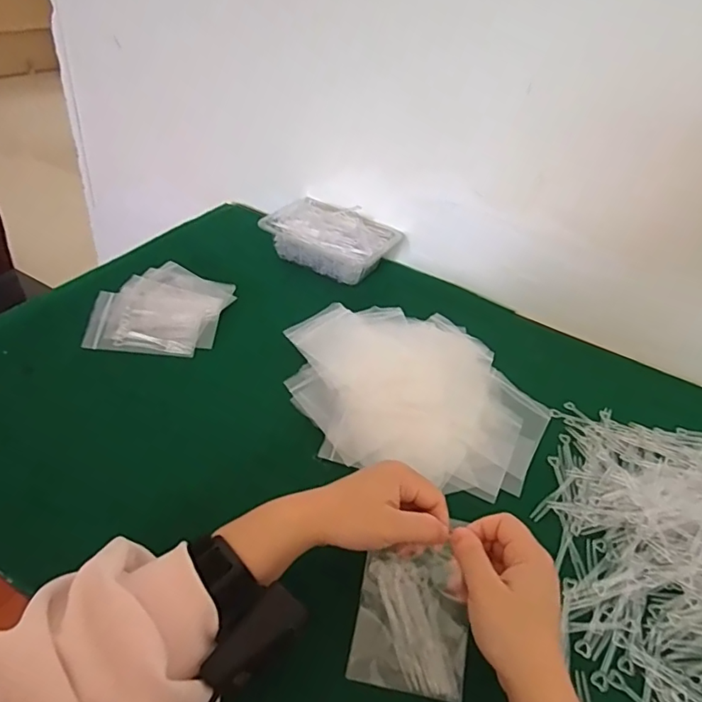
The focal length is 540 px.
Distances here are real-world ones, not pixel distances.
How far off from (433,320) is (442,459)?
0.647ft

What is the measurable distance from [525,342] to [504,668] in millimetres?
435

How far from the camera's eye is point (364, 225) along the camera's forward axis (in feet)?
2.519

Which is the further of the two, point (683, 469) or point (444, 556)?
point (683, 469)

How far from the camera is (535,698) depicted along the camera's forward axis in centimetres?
32.0

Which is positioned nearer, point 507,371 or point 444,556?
point 444,556

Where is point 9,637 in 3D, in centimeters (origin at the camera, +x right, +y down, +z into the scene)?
(-19.7, 16.6, 31.0)

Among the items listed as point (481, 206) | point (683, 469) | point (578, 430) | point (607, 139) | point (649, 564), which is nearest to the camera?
point (649, 564)

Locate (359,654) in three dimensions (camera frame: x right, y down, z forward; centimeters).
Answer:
(0.6, 21.7, 38.5)

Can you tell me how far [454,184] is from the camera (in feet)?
2.516

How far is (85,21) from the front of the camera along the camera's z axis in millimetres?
837

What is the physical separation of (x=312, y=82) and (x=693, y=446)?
2.380 feet

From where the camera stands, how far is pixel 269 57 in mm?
845

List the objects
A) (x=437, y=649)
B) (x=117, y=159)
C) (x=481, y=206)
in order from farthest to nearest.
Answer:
1. (x=117, y=159)
2. (x=481, y=206)
3. (x=437, y=649)

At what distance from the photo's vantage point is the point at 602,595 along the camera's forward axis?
0.444 m

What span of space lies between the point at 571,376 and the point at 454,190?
30.6cm

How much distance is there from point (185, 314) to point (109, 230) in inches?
20.63

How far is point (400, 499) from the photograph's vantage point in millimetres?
402

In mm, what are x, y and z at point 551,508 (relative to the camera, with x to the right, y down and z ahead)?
(189, 148, 510)

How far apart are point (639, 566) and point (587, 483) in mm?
85

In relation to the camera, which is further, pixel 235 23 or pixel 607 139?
pixel 235 23

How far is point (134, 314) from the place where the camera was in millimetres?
628

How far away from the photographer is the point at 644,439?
585 mm
